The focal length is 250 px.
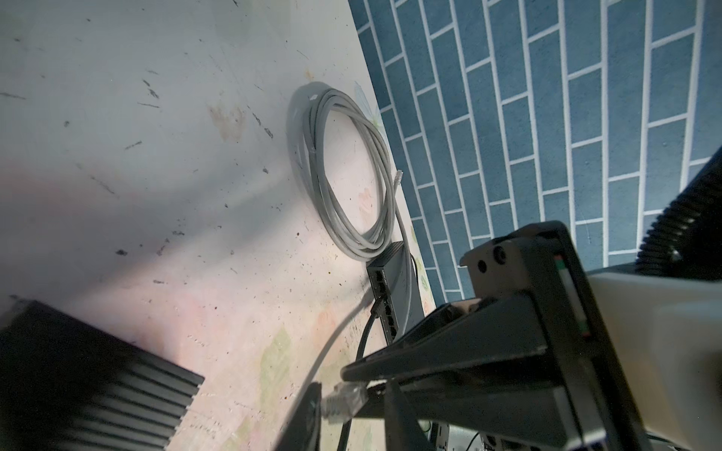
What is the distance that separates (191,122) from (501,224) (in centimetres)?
51.8

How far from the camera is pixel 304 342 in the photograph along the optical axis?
214mm

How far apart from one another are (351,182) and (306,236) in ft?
0.37

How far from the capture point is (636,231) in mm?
410

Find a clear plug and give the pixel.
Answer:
(345,396)

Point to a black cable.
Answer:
(363, 339)

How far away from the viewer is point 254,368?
0.17 meters

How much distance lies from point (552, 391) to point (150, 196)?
7.52 inches

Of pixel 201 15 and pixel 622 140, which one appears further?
pixel 622 140

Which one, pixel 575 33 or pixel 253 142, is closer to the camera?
pixel 253 142

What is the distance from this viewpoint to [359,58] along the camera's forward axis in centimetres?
38.0

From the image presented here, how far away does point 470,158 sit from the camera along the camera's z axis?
1.515 feet

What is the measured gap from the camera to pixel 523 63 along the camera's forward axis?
14.79 inches

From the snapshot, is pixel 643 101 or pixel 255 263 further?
pixel 643 101

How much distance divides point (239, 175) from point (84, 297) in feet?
0.34

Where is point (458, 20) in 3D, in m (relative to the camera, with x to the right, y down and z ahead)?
(0.164, -0.320, 0.383)

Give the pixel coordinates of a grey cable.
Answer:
(384, 243)

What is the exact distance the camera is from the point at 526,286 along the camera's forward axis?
9.8 cm

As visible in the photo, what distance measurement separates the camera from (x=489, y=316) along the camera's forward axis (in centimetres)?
9.8

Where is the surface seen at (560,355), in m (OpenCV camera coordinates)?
(0.071, 0.034, 0.085)
